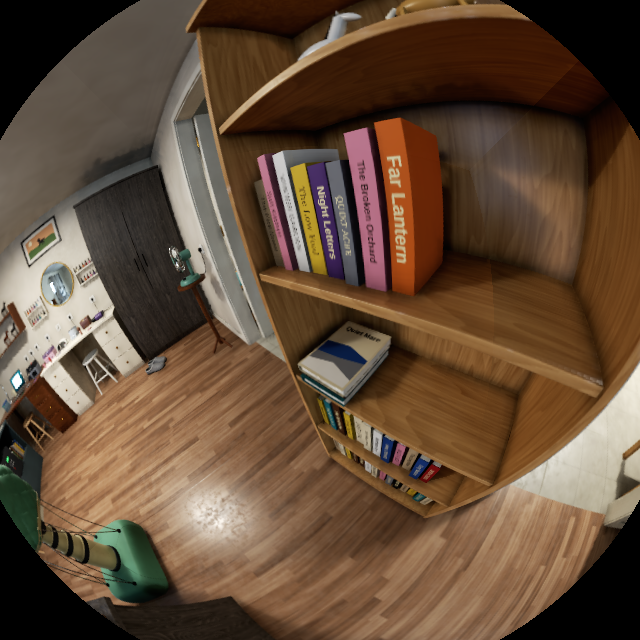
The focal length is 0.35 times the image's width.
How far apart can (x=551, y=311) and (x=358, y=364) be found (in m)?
0.422

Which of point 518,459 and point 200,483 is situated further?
point 200,483

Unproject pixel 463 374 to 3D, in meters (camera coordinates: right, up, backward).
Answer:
(0.386, -0.147, -0.497)

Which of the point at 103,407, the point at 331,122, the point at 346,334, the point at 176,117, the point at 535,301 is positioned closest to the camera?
the point at 535,301

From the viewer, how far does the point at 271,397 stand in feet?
4.769

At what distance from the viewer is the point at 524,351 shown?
0.500 ft

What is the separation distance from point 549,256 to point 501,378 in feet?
1.071

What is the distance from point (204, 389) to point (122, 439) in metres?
1.002

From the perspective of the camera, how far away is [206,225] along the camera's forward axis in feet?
4.513

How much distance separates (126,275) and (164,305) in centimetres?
57.5

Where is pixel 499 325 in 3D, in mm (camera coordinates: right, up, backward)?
(200, -6, -190)

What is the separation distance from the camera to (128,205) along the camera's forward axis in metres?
1.421

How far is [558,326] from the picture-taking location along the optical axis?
157 mm

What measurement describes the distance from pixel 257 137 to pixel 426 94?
33.0cm

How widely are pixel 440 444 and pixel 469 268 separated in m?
0.357

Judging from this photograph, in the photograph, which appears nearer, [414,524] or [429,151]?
[429,151]

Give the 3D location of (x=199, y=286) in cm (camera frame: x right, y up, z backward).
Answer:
(-151.5, 42.1, -247.9)

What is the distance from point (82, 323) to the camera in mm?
1504

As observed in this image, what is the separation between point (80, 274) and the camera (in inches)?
59.17

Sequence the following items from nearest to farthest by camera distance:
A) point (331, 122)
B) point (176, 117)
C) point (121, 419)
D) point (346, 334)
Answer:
1. point (331, 122)
2. point (346, 334)
3. point (176, 117)
4. point (121, 419)

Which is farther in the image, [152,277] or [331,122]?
[152,277]

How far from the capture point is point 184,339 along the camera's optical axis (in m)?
2.321

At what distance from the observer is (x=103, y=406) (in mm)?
1514
